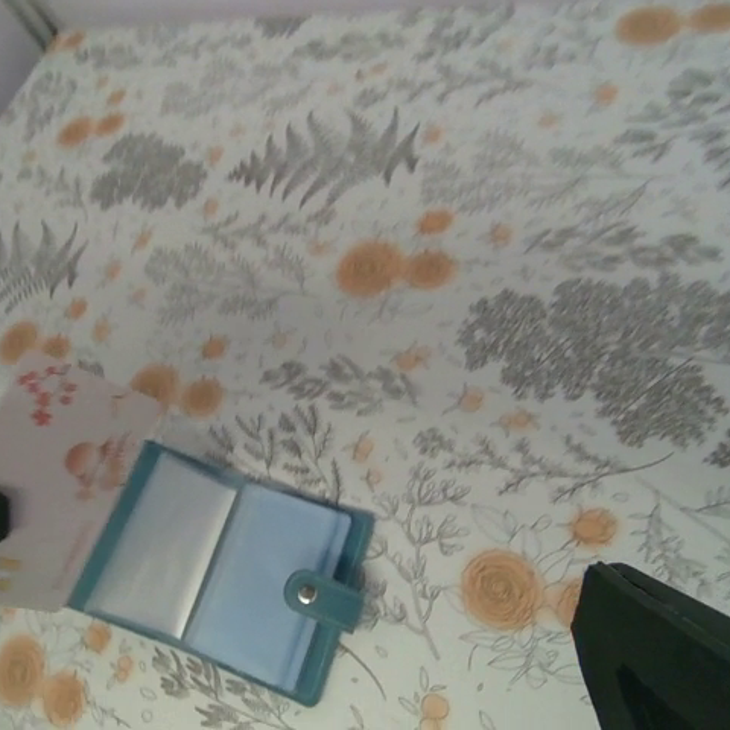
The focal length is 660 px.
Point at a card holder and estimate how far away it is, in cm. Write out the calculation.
Location: (219, 571)
Endpoints: (195, 653), (265, 486)
Size in pixels = √((265 - 195)² + (653 - 486)²) = 181 px
Actual size ≈ 9.9 cm
Distance = focal length × actual size / size in pixels = 660 × 9.9 / 181 = 36.1 cm
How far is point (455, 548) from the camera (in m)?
0.345
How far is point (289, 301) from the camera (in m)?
0.457
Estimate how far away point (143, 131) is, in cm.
60.3
